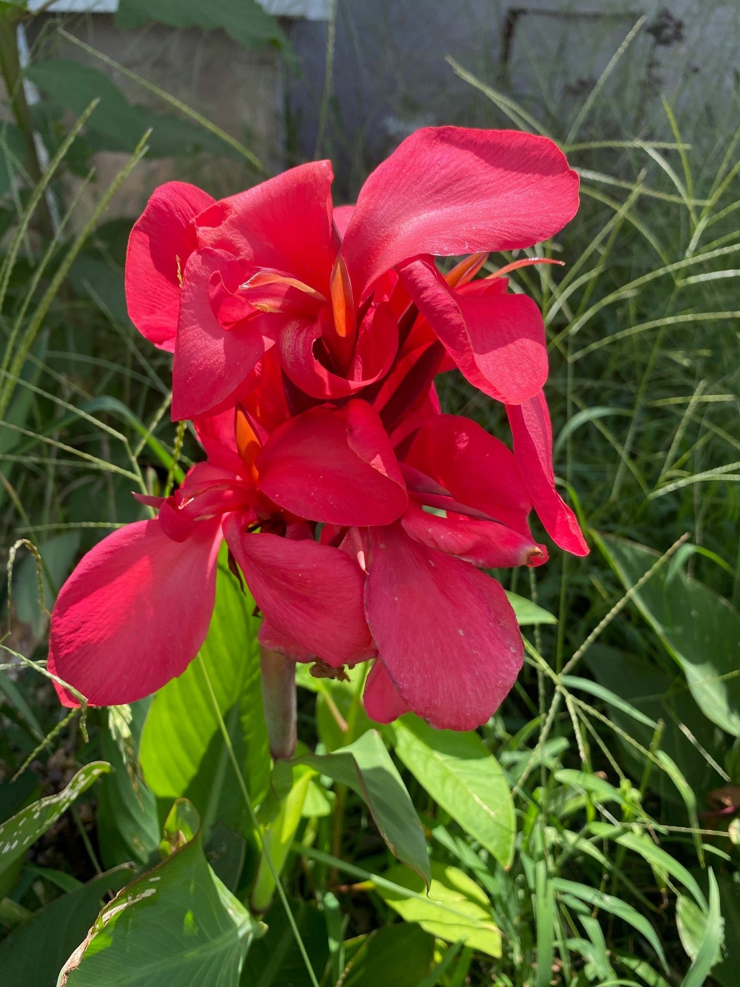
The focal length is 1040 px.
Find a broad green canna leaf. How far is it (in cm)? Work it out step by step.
Location: (378, 796)
Edges: (344, 748), (427, 882)
Span in the image = sqrt((427 - 344)**2 + (882 - 748)**2) = 158 px
Real span ~ 5.8 cm
Depth = focal length * real span / span in the image = 1040 * 5.8 / 158 = 38.2 cm
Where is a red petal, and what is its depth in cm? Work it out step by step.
Location: (458, 200)
Edges: (345, 233), (568, 168)
Span in the image = sqrt((568 - 345)**2 + (233 - 168)**2) = 232 px
Real span ~ 7.4 cm
Depth = focal length * real span / span in the image = 1040 * 7.4 / 232 = 33.2 cm
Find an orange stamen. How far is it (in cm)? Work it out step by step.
Location: (341, 299)
Edges: (337, 254), (345, 338)
Span in the image = sqrt((345 - 337)**2 + (338 - 254)**2) = 84 px
Real span ~ 2.7 cm
Depth = focal length * real span / span in the image = 1040 * 2.7 / 84 = 33.4 cm
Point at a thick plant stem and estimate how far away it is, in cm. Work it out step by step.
Location: (279, 702)
Edges: (274, 651), (284, 760)
Span in the image = sqrt((284 - 274)**2 + (760 - 651)**2) = 109 px
Real span ~ 4.1 cm
Depth = focal length * real span / span in the image = 1040 * 4.1 / 109 = 39.1 cm
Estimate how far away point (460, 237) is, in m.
0.317
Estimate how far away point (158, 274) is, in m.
0.361
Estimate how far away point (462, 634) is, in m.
0.320
